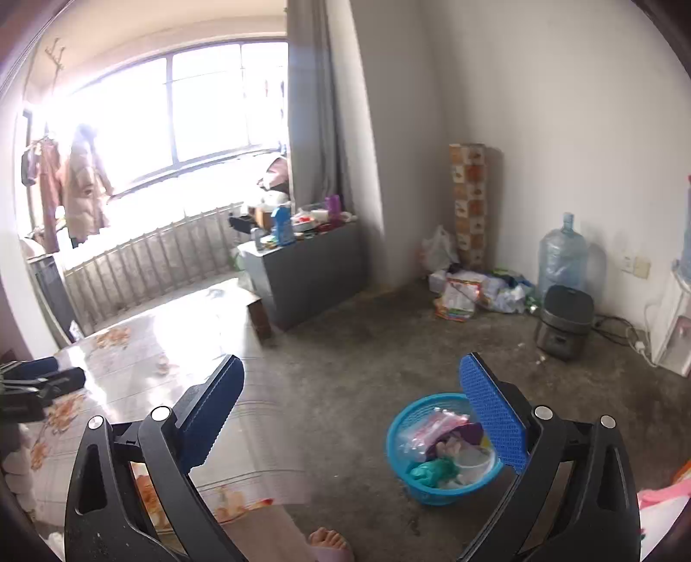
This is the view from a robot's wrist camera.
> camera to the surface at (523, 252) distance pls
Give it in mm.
Its depth is about 1313 millimetres.
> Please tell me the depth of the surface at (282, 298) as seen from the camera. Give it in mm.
That's 1234 millimetres.
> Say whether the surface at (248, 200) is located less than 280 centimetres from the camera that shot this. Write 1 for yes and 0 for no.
1
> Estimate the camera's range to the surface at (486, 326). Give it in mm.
It's roughly 1094 millimetres from the lens.
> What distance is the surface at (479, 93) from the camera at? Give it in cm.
Roughly 111.4 centimetres from the viewpoint.
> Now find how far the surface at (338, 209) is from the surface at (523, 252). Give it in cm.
About 108.6 centimetres apart.
